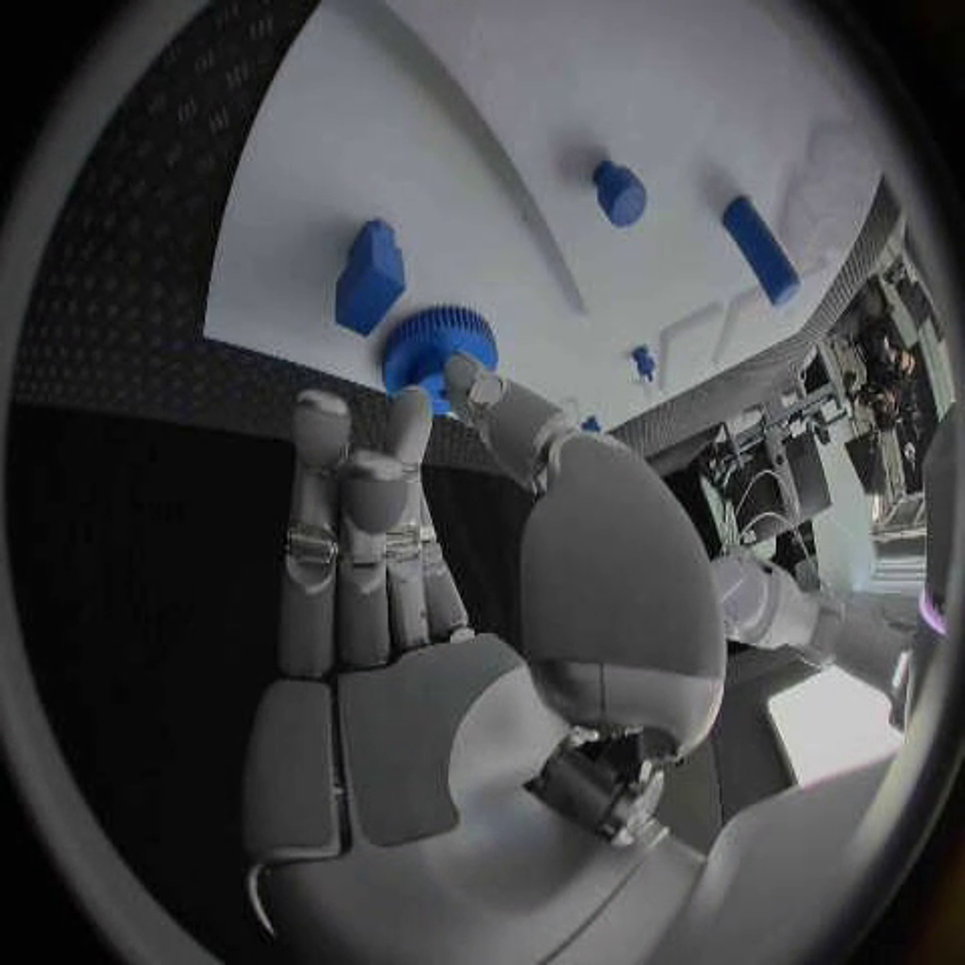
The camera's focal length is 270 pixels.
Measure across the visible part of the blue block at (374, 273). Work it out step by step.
Physical size ≈ 3.1 cm
Opposite edges: (354, 333), (391, 227)
Size in the image = sqrt((391 - 354)^2 + (333 - 227)^2) = 112 px
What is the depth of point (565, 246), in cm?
8.1
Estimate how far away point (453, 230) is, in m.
0.080
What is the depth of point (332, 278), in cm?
8.3
